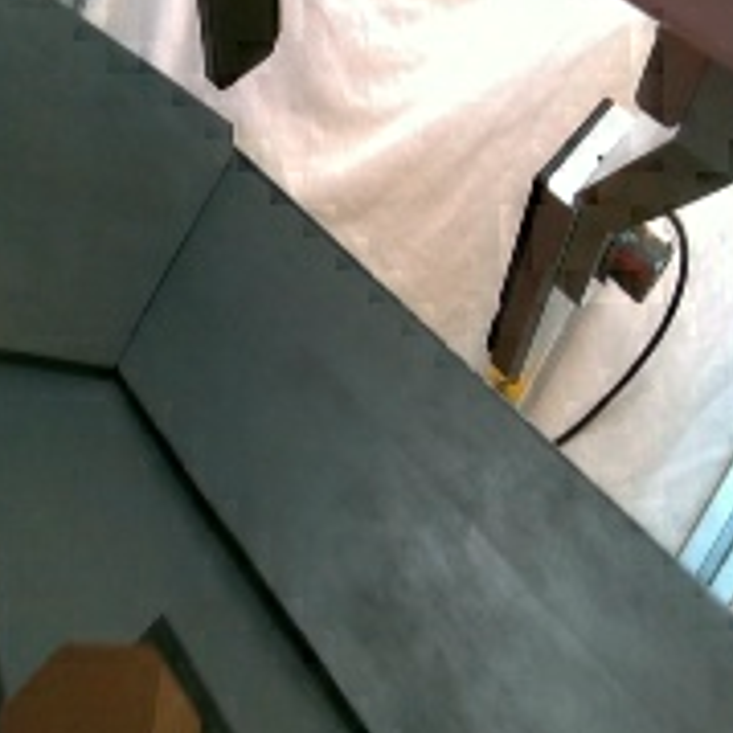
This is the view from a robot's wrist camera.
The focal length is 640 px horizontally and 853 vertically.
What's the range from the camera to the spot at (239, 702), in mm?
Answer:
Relative to the camera, the spot at (239, 702) sits at a depth of 327 mm.
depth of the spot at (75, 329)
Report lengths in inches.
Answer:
Along the camera's viewing axis, the spot at (75, 329) is 17.5 in out.
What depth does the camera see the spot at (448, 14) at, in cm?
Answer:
The spot at (448, 14) sits 61.7 cm from the camera.
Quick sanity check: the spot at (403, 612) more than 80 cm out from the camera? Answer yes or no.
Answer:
No
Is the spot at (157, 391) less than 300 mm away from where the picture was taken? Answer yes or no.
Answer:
No
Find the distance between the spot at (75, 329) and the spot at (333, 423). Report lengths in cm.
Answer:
The spot at (75, 329) and the spot at (333, 423) sit about 19.1 cm from each other.
